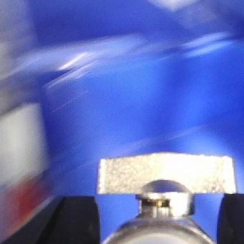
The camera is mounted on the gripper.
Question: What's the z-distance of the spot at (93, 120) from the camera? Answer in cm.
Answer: Its depth is about 50.6 cm.

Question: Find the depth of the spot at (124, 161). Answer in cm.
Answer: Approximately 12.1 cm.

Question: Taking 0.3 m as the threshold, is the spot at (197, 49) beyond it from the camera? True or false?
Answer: true

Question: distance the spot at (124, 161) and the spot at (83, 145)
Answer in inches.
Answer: My estimate is 15.7 in.

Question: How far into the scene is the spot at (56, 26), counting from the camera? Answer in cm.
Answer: Estimated at 86.9 cm.

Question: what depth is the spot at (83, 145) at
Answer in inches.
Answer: Depth: 20.3 in.

